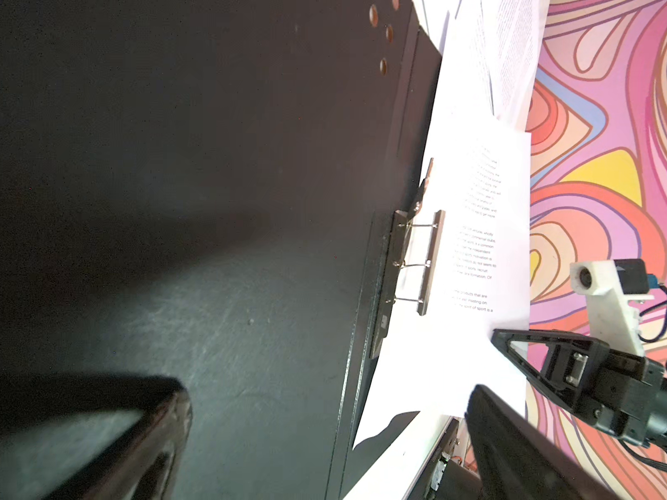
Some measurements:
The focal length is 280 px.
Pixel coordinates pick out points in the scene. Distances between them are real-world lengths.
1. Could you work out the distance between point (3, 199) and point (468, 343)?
322 millimeters.
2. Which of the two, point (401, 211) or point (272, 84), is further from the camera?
Point (401, 211).
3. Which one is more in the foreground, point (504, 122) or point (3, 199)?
Point (3, 199).
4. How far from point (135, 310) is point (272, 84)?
82 millimeters.
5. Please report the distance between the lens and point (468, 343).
286 millimeters.
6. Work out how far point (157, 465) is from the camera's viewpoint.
84 millimeters.
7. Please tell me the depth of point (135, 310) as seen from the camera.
79 millimeters.
